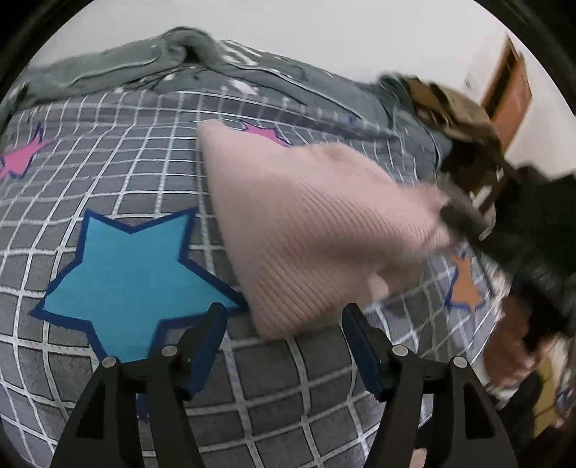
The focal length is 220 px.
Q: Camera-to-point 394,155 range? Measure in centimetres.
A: Somewhere near 53.1 cm.
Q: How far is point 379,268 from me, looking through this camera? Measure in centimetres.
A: 13.5 cm or so.
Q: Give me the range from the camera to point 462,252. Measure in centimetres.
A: Close to 30.9 cm.
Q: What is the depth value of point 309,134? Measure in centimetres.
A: It's about 45.3 cm away.
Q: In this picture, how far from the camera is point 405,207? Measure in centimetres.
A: Depth: 13.1 cm.
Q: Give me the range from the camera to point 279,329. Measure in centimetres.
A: Looks like 12.4 cm.
